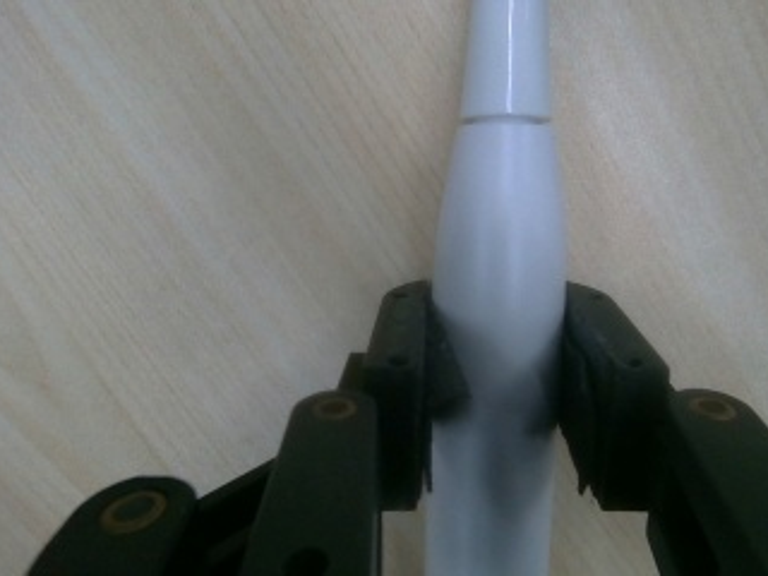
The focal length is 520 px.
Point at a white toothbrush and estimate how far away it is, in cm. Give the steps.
Location: (495, 253)
Edges: (433, 286), (565, 289)
Size in the image = sqrt((565 - 433)^2 + (289 - 286)^2) = 132 px
Real size ≈ 2.2 cm
Distance = focal length * real size / size in the image = 520 * 2.2 / 132 = 8.7 cm
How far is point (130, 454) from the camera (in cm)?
12.5
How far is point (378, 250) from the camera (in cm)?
11.1
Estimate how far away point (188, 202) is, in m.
0.109
